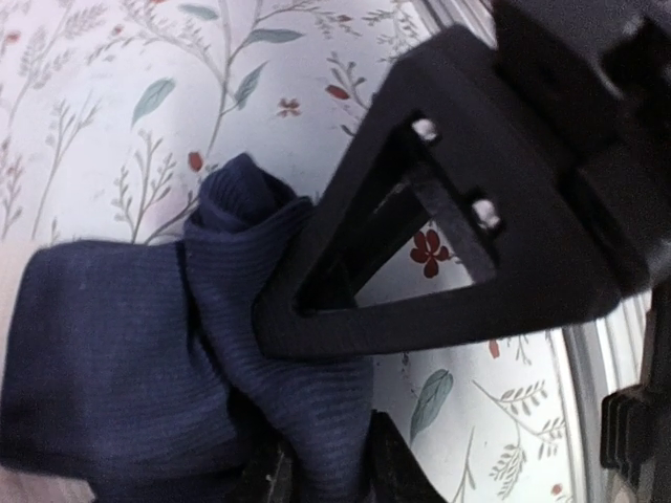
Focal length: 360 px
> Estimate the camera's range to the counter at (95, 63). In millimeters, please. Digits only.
116
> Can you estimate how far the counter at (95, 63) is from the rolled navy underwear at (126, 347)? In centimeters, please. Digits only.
12.0
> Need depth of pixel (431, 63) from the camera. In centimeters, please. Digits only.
6.4
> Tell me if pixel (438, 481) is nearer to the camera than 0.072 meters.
No.
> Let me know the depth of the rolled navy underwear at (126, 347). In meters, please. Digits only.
0.079
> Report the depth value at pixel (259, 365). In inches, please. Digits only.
3.4
